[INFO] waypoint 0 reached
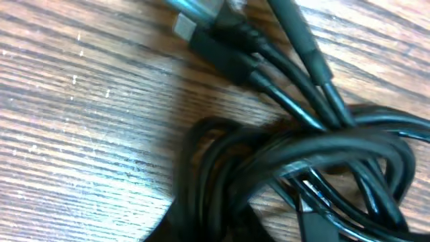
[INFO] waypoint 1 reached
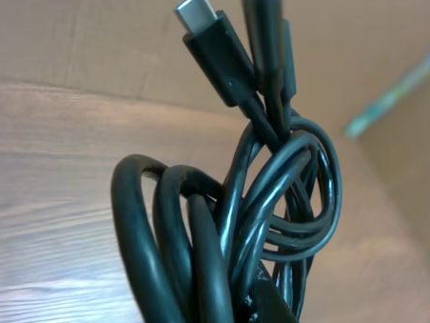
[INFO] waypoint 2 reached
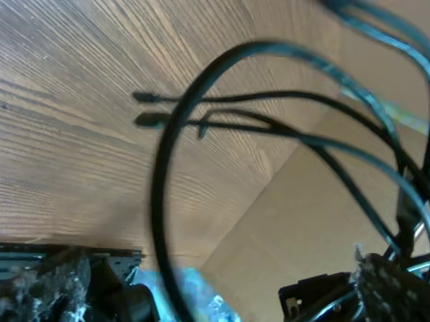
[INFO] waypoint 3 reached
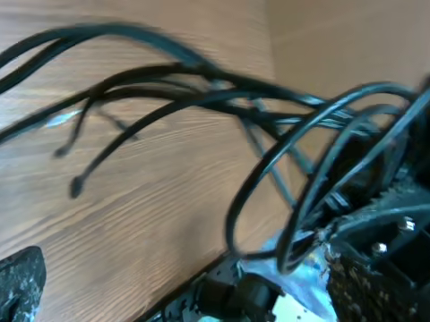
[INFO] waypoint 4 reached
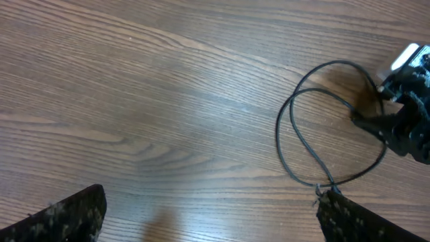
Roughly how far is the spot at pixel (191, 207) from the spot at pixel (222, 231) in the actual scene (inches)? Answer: 2.5 inches.
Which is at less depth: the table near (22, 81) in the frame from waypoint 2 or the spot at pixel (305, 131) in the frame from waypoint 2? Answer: The table near (22, 81) in the frame from waypoint 2.
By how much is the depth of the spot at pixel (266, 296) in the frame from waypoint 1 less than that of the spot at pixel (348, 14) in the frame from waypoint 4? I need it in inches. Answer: 10.7 inches.
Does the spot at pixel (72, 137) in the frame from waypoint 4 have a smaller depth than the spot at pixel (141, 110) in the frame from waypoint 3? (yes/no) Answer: Yes.
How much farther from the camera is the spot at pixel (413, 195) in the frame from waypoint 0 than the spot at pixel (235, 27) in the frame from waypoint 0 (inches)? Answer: 1.3 inches.
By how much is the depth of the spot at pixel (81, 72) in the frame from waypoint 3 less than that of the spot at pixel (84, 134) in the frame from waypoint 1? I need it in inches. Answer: 7.0 inches.
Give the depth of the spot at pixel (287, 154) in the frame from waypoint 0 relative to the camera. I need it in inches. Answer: 2.9 inches.
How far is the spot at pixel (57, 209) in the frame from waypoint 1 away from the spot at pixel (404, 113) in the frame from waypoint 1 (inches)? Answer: 36.5 inches.
